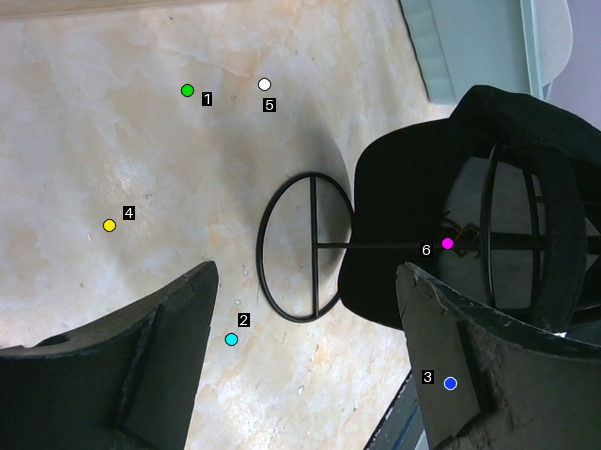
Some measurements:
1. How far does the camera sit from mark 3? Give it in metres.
0.09 meters.
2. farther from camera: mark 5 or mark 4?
Mark 5.
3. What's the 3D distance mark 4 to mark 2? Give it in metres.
0.13 meters.
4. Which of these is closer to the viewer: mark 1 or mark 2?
Mark 1.
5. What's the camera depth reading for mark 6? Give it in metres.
0.32 meters.
